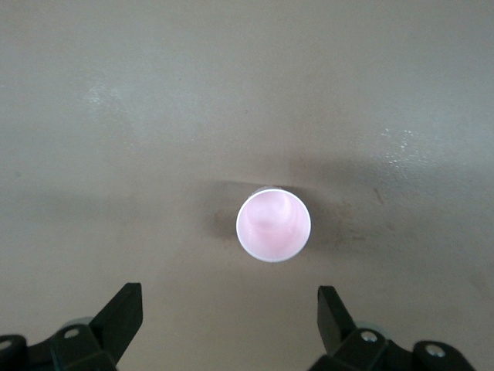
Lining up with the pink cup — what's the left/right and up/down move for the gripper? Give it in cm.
Right: 4.1 cm, up: 0.3 cm.
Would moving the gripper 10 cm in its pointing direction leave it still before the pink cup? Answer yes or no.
Yes.
